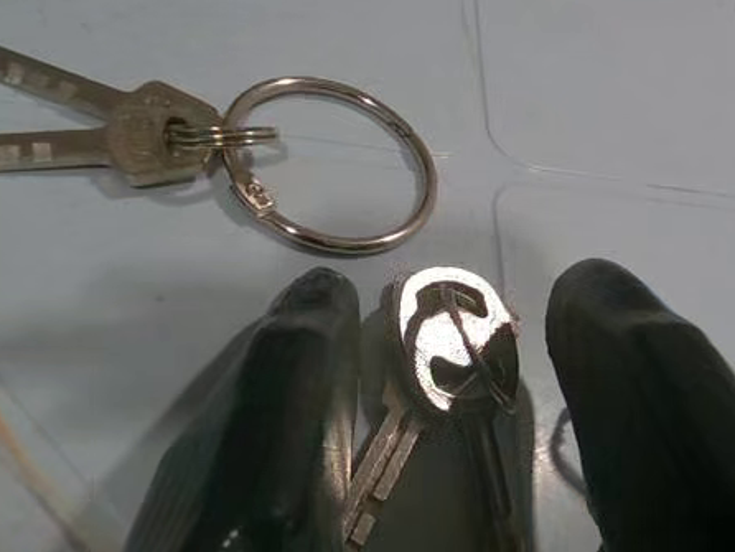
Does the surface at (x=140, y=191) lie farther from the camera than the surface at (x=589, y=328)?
Yes
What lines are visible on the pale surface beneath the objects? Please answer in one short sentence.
Thin lines with rounded corners run across the pale surface.
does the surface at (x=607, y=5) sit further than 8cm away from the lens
Yes
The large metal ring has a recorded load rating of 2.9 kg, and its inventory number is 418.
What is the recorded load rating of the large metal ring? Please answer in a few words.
2.9 kg
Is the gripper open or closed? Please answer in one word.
Open
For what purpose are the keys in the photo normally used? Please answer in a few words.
Opening and securing locks
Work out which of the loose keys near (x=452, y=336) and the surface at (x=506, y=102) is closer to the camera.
The loose keys near (x=452, y=336).
